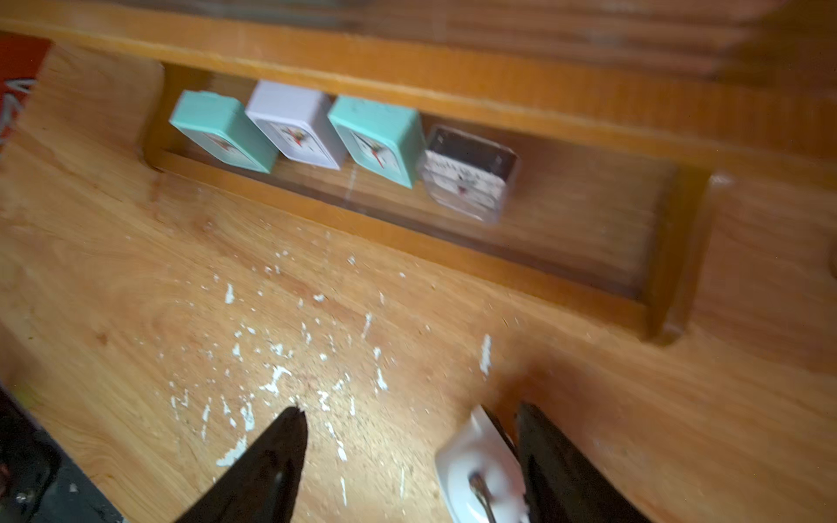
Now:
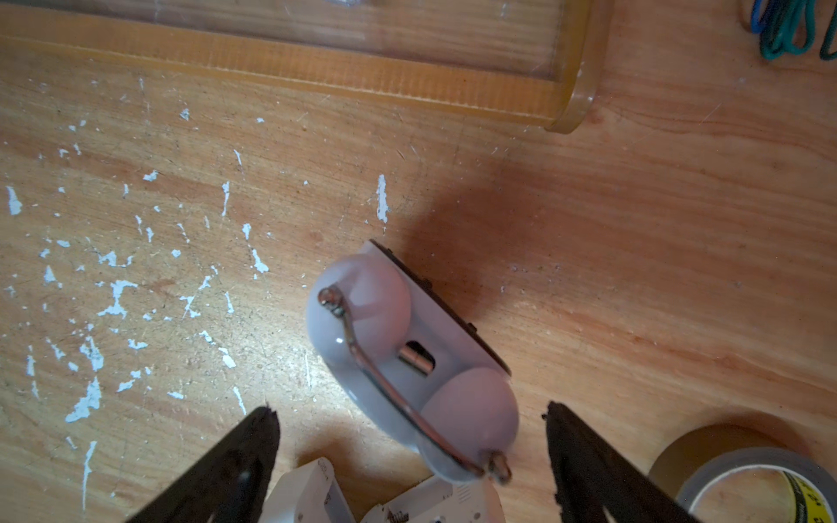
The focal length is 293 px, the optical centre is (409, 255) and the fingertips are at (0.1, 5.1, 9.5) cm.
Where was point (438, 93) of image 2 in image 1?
[546, 295]
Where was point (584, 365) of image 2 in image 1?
out of view
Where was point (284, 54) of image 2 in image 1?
[433, 245]
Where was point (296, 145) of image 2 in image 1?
[425, 298]
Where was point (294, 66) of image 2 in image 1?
[439, 255]
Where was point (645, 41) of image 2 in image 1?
[736, 274]
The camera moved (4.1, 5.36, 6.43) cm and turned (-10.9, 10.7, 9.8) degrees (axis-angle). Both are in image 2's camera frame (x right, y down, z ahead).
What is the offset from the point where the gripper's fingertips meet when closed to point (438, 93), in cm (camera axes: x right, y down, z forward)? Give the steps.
In image 1: (546, 295)
Lens distortion: small, but non-square pixels can throw off triangulation
Estimated depth ≈ 15.8 cm
Right of the camera ≈ 1.6 cm
Down from the camera ≈ -8.1 cm
From the fingertips = (right, down, depth) - fingertips = (1.6, -8.1, 15.8) - (0.1, 5.1, 9.5) = (1.5, -13.2, 6.3) cm
Between the fingers? no
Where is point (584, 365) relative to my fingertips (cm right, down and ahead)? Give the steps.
In image 1: out of view, so can't triangulate
Estimated depth ≈ 18.5 cm
Right of the camera ≈ 11.1 cm
Down from the camera ≈ 6.5 cm
From the fingertips = (right, down, depth) - fingertips = (11.1, 6.5, 18.5) - (0.1, 5.1, 9.5) = (11.0, 1.4, 9.0) cm
Between the fingers? no
